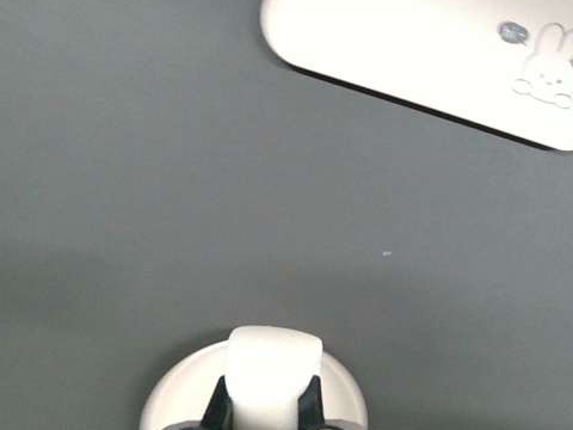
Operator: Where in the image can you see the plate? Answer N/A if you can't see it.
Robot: column 172, row 394
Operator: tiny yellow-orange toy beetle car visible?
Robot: no
